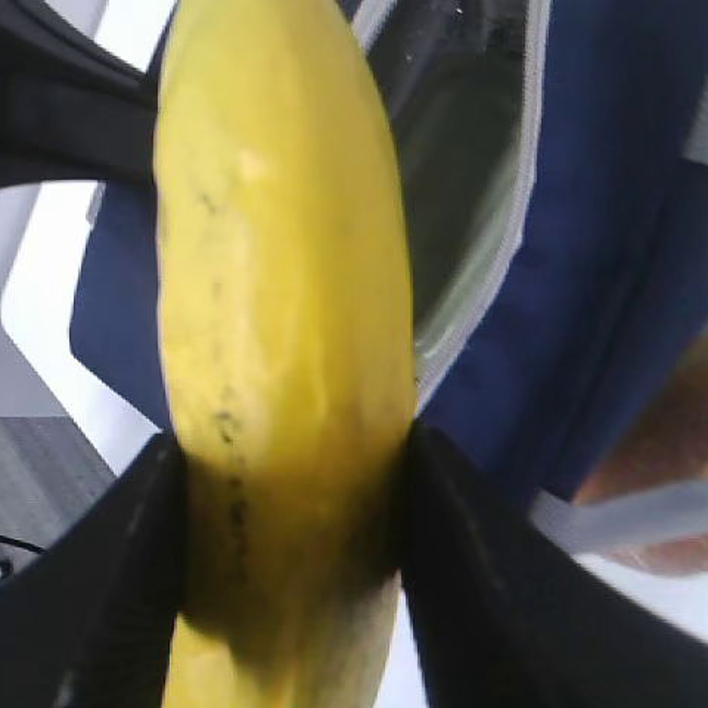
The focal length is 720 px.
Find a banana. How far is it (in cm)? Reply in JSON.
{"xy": [286, 294], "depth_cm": 9.2}
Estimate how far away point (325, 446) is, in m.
0.095
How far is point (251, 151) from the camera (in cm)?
9.3
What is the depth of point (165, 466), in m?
0.101
